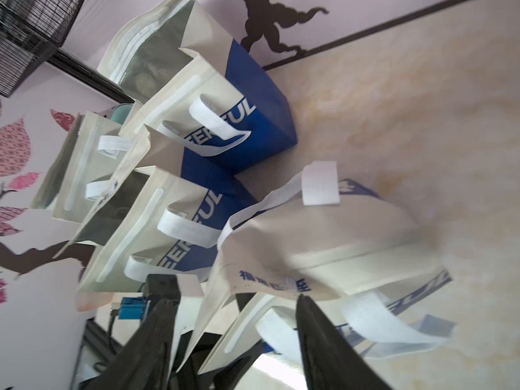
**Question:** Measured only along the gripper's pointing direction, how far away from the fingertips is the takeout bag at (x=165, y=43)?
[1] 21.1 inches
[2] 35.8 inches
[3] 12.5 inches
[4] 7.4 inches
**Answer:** [3] 12.5 inches

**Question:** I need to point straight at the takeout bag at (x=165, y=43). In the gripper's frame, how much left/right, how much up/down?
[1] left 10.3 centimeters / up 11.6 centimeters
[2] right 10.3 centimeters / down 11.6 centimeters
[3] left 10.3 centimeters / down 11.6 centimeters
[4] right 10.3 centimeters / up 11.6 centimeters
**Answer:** [1] left 10.3 centimeters / up 11.6 centimeters

